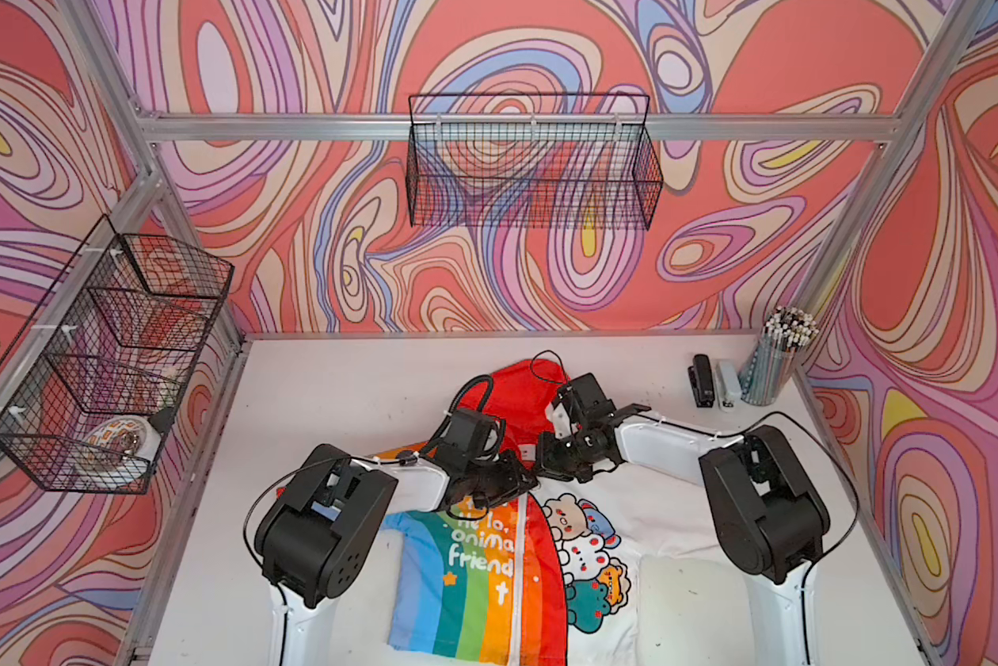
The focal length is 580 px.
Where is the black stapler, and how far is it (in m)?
(702, 383), 1.101 m
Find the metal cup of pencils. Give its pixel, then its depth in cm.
(787, 334), 97.6 cm
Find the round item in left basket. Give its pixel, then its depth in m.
(126, 445), 0.718 m
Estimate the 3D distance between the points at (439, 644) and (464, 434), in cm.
30.5
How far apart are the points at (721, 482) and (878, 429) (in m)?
0.605
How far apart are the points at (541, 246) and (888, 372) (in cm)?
63.0
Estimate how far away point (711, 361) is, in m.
1.131
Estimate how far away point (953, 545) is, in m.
0.831
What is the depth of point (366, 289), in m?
1.179
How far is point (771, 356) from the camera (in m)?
1.022
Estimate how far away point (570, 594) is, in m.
0.867
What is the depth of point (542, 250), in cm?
112.8
